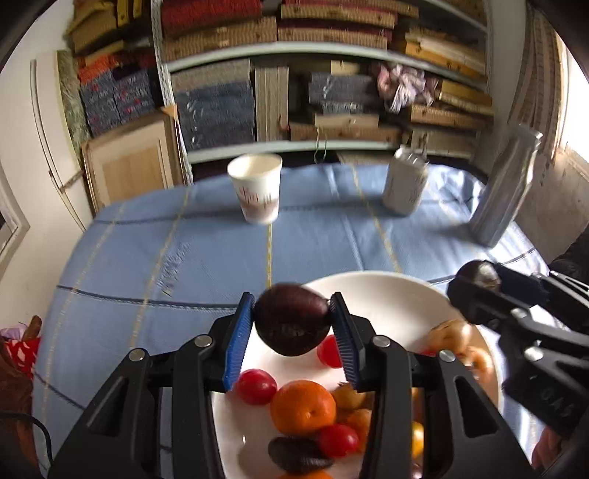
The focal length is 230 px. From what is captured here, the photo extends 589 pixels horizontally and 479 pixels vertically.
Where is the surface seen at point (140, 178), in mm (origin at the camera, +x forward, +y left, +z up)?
(940, 769, 328)

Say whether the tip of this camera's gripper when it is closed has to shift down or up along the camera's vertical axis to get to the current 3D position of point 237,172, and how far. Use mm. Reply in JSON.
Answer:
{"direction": "up", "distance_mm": 130}

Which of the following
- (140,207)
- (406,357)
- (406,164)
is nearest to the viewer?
(406,357)

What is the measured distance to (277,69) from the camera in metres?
0.84

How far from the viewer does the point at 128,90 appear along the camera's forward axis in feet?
2.50

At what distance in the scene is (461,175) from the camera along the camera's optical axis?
15.83 inches

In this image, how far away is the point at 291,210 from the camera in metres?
0.34

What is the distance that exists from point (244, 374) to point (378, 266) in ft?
0.64

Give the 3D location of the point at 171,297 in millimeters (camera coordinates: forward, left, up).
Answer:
(238, 142, -64)

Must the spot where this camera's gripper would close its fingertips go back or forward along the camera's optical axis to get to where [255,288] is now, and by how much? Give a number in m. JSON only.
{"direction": "forward", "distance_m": 0.117}

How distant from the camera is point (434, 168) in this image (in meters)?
0.41

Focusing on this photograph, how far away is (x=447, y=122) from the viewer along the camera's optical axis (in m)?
0.88

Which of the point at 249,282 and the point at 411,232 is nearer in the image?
the point at 249,282

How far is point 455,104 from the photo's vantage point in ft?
2.66

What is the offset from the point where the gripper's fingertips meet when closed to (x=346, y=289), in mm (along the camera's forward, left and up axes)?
(77, -53, -9)

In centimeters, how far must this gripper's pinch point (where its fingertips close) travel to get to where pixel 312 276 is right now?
12.9

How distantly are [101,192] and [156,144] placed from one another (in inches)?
17.96

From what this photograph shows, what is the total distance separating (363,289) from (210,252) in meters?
0.20

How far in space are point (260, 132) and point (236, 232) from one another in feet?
3.04

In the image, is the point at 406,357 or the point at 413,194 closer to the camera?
the point at 406,357

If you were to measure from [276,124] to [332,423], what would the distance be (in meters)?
1.18

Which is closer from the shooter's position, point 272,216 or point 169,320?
point 169,320

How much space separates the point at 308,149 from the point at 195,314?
3.465 feet

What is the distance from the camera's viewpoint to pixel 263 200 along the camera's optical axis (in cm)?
29.4

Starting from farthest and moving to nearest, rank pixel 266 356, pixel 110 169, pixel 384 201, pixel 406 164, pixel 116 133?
pixel 110 169 → pixel 116 133 → pixel 384 201 → pixel 406 164 → pixel 266 356

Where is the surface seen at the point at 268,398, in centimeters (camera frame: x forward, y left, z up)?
(13.9, 1.7, -11.5)

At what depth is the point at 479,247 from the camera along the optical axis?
0.27 metres
